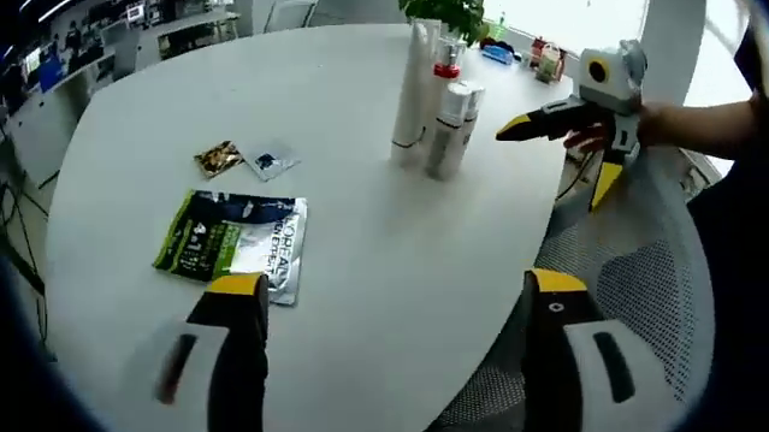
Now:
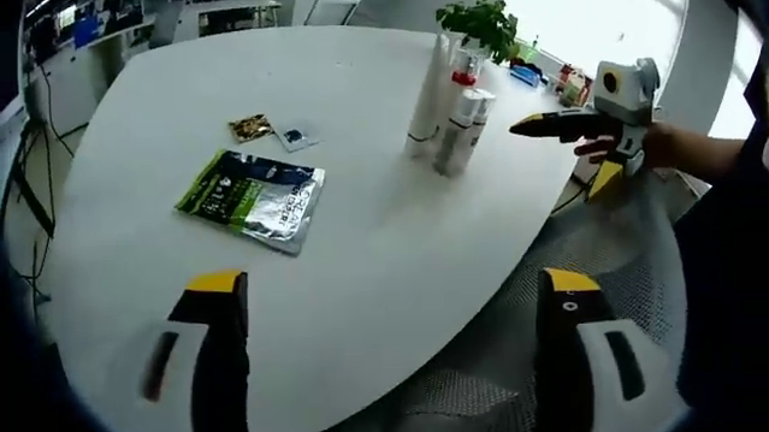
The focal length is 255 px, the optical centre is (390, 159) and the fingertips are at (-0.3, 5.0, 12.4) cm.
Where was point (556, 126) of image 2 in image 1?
[544, 125]
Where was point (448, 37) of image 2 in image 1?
[424, 27]
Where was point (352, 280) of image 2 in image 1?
[361, 322]
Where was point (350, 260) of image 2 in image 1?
[355, 299]
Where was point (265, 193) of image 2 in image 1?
[245, 237]
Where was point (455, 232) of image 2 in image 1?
[459, 243]
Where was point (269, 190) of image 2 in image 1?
[249, 233]
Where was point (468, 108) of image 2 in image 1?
[457, 105]
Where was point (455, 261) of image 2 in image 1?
[467, 276]
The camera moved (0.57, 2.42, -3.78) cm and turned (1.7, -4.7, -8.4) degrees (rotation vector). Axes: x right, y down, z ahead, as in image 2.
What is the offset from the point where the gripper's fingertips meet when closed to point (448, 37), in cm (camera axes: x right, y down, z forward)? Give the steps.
Same point in image 1: (424, 27)
Lens distortion: small
With the camera's turn undone = (424, 27) rotated by (-1.7, 4.7, 8.4) degrees = (463, 42)
Shift in x = 463 - 448 = 15 px
Pixels from centre = 463 - 390 = 73 px
Depth = (focal length × move right - pixels from centre × move ahead) / shift = (255 × 0.57 - 73 × (-3.78)) / 15 = (145.35 - (-275.94)) / 15 = 421.29 / 15 = 28.1 cm
Right of the camera ≈ 7.1 cm
Down from the camera ≈ -14.9 cm
Offset = (right, down, depth) - fingertips = (7.1, -14.9, 28.1) - (-0.3, 5.0, 12.4) = (7.4, -19.9, 15.7) cm
Between the fingers? no
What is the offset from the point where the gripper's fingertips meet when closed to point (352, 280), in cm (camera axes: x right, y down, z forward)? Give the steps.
Same point in image 1: (361, 322)
Lens distortion: too large to triangulate
Depth by eye ≈ 21.2 cm
Right of the camera ≈ -3.5 cm
Down from the camera ≈ 11.1 cm
Offset = (right, down, depth) - fingertips = (-3.5, 11.1, 21.2) - (-0.3, 5.0, 12.4) = (-3.2, 6.1, 8.8) cm
Between the fingers? no
